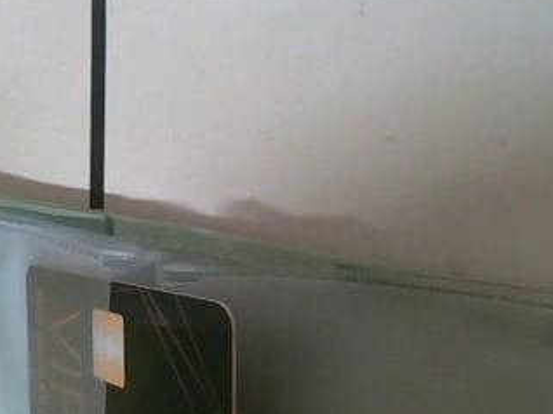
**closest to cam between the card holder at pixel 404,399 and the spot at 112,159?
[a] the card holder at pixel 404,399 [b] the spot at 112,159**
a

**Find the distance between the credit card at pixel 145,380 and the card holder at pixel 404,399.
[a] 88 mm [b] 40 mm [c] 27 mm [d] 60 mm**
b

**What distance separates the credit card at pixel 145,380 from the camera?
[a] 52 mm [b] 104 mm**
b

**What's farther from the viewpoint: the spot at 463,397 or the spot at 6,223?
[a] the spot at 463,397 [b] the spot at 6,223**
b

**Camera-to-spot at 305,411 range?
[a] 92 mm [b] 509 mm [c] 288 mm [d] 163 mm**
a

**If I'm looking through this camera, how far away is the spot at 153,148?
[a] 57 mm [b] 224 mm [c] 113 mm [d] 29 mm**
c

